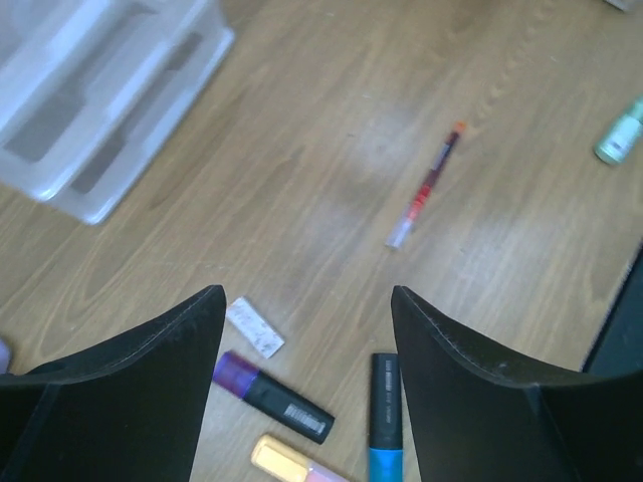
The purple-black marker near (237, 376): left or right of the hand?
Left.

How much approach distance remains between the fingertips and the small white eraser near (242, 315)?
8.5 centimeters ahead.

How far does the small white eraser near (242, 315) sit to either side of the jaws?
6.2 centimeters to the left, more or less.

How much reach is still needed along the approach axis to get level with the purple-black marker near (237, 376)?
The purple-black marker near (237, 376) is 4.0 centimeters ahead.

